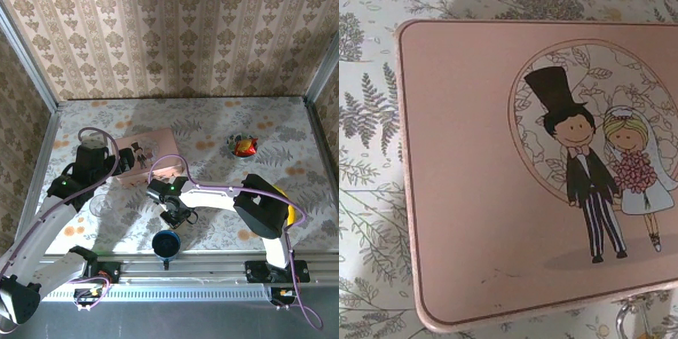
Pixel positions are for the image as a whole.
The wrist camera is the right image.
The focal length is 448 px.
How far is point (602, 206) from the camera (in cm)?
25.5
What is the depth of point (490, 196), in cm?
24.0
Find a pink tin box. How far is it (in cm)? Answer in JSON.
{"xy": [468, 188], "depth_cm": 23.8}
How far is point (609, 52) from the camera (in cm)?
30.3
